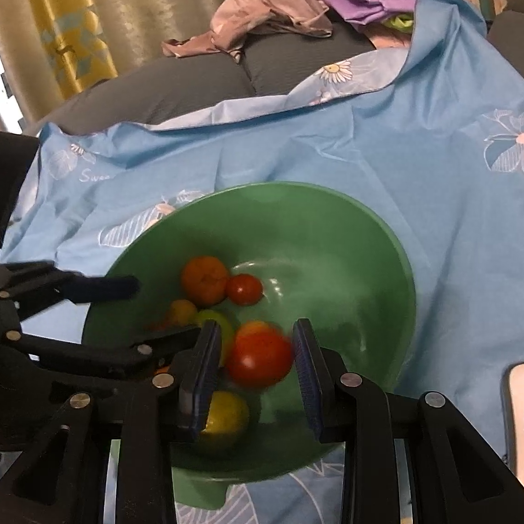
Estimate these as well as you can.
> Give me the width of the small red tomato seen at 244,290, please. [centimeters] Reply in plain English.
The small red tomato seen at 244,290 measures 3.0 cm across.
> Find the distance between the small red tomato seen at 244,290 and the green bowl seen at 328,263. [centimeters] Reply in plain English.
Straight-line distance, the small red tomato seen at 244,290 to the green bowl seen at 328,263: 7.0 cm.
